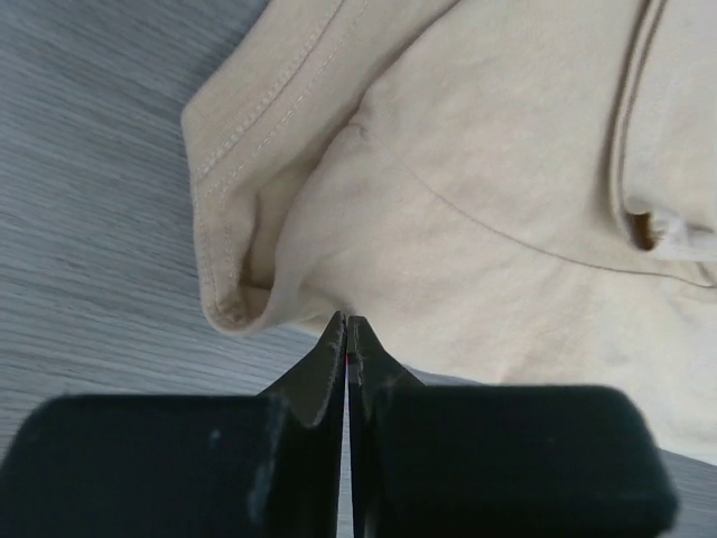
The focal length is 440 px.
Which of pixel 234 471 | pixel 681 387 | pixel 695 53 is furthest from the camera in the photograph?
pixel 681 387

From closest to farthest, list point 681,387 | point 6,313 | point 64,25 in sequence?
point 64,25
point 6,313
point 681,387

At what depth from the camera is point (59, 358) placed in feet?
0.483

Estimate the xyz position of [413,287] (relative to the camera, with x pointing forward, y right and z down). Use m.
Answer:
(0.181, 0.022, 0.007)

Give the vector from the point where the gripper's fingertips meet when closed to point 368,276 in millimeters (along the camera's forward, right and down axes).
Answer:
(23, 7, -16)

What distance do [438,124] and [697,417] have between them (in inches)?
11.18

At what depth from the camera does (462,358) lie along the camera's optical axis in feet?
0.665

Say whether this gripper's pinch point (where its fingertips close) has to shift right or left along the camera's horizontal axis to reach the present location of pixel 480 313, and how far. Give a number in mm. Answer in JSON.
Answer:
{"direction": "right", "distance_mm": 57}

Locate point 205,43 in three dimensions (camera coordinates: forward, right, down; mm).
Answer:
(127, -45, -67)

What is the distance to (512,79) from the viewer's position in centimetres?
16.2

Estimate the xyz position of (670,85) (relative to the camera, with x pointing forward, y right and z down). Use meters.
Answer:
(0.185, 0.132, -0.079)

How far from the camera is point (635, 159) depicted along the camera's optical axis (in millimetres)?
193

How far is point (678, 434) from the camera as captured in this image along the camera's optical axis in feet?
0.960

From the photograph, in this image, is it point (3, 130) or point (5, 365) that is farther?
point (5, 365)

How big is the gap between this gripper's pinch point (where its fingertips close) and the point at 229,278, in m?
0.044

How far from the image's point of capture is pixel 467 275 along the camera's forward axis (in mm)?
187

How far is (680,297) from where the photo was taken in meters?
0.237

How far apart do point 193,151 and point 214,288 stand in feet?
0.150

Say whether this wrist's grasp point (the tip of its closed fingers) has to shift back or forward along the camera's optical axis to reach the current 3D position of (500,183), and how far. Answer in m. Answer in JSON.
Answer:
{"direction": "forward", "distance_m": 0.026}

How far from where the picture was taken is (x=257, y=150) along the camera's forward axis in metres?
0.141

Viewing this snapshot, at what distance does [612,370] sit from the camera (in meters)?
0.242

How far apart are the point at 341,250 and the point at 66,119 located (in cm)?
9.4

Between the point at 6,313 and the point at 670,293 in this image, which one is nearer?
the point at 6,313

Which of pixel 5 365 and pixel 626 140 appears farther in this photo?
pixel 626 140

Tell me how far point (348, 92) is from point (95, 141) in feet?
0.259

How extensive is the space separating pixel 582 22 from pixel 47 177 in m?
0.188

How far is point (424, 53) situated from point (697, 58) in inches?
5.00
